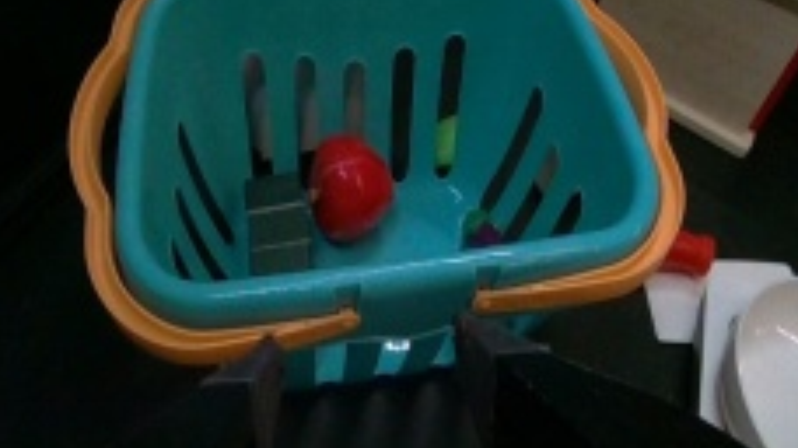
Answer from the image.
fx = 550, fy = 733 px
Q1. If you counted objects on each side of the photo's vertical midline, which side's count, left or right, would include the teal basket seen at (239, 64)?
A1. left

Q2. Is the teal basket seen at (239, 64) closer to the image's right edge than to its left edge?
A2. no

Q3. Claim one: the teal basket seen at (239, 64) is longer than the red tomato seen at (351, 190). Claim two: the teal basket seen at (239, 64) is shorter than the red tomato seen at (351, 190). Which one can be rejected, claim two or claim one?
A3. claim two

